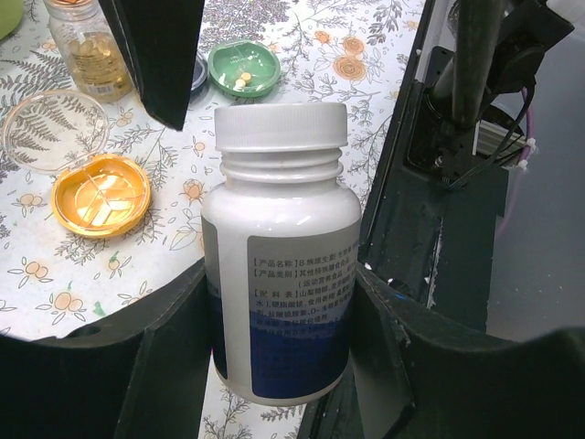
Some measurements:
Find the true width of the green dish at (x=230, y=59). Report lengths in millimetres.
72

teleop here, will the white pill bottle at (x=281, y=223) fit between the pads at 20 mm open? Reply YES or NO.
NO

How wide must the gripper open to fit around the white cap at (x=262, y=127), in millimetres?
11

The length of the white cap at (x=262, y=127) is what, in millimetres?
36

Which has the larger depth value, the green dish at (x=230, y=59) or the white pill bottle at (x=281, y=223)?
green dish

